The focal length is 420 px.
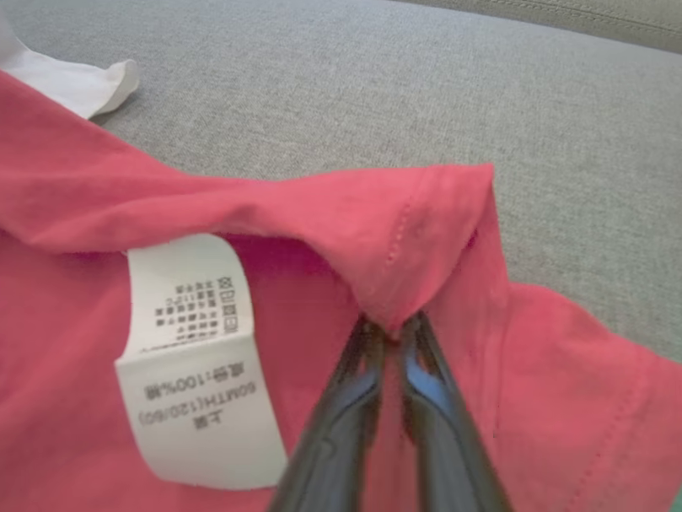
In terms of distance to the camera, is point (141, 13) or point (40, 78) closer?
point (40, 78)

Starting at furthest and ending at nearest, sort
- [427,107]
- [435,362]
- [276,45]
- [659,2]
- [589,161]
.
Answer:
1. [659,2]
2. [276,45]
3. [427,107]
4. [589,161]
5. [435,362]

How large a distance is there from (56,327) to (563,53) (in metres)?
0.254

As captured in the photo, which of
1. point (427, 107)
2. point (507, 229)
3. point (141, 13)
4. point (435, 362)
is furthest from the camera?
point (141, 13)

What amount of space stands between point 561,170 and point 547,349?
82 millimetres

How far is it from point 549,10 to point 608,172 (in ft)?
0.966

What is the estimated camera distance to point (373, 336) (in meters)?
0.091

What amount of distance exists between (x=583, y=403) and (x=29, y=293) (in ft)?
0.466

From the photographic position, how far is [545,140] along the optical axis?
6.32 inches

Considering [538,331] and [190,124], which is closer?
[538,331]

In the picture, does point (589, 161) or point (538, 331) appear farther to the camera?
point (589, 161)

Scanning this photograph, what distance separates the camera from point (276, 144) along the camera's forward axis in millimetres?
158

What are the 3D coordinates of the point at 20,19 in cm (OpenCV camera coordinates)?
(-16.7, -12.3, 23.5)

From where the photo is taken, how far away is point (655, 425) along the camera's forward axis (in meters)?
0.083

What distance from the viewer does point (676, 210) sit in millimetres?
136

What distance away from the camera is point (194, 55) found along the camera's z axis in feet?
0.663

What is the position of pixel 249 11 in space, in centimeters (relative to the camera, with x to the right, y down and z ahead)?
(-4.9, -13.2, 23.9)

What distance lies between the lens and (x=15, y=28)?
228 mm

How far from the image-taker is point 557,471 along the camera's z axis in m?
0.082

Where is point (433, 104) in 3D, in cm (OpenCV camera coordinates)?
(3.9, -6.4, 17.6)

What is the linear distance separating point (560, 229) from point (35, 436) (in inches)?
5.99

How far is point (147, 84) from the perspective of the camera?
0.610 feet
